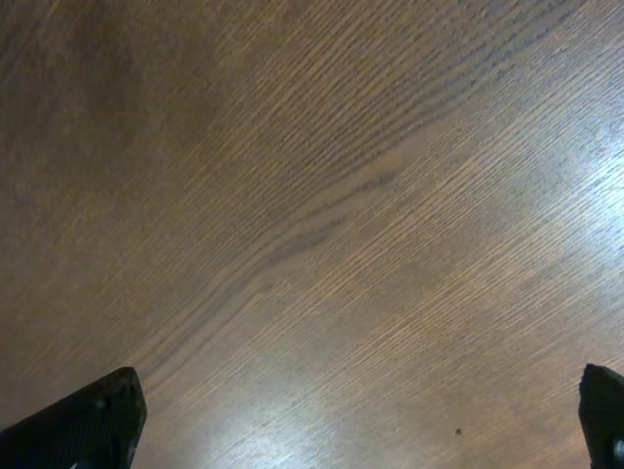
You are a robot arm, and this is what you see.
Query: Which one is farther, camera-wise: the spot at (419,61) or the spot at (62,406)?
Result: the spot at (419,61)
Query: Depth estimate for the spot at (14,391), please.
Result: approx. 324 mm
Query: What's the range from the camera to the spot at (513,273)?
Result: approx. 238 mm
